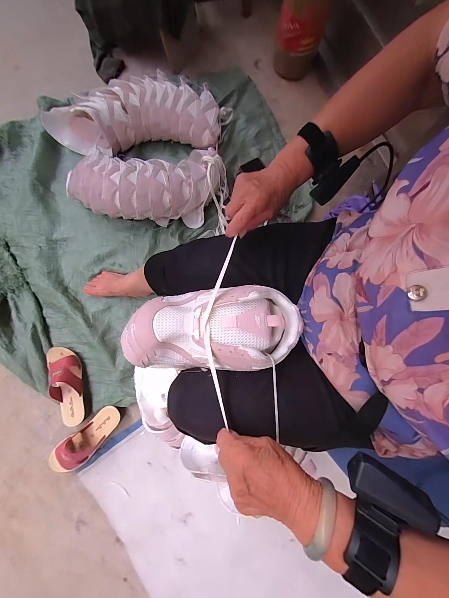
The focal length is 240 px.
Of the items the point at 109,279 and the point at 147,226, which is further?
the point at 147,226

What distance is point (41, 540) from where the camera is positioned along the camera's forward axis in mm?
635

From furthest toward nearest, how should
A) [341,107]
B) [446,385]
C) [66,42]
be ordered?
1. [66,42]
2. [341,107]
3. [446,385]

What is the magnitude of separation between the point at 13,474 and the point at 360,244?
1.015 m

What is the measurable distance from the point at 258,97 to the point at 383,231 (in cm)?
96.9

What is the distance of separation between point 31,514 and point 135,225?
0.877m

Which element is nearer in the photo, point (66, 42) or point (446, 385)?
point (446, 385)

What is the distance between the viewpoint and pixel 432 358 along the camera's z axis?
17.6 cm

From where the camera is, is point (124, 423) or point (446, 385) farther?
point (124, 423)

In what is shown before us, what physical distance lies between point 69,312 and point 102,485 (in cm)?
49.5

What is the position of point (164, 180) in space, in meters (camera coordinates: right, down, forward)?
(-0.172, -0.340, 0.673)

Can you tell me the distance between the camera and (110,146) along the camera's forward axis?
0.780 meters

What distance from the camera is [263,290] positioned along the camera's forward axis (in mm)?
346

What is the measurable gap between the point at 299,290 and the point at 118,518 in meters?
0.777

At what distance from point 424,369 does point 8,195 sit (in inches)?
43.96

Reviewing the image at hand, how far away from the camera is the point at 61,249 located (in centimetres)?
75.8

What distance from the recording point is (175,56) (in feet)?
2.813

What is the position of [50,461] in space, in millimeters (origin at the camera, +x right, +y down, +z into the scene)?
(-483, 452, 654)

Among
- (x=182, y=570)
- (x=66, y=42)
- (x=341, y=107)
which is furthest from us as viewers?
(x=66, y=42)

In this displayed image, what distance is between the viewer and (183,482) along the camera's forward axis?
66.6cm

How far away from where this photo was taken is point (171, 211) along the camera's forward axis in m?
0.728

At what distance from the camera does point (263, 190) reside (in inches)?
12.35

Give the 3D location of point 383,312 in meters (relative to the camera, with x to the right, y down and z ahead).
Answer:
(0.146, 0.013, 0.216)
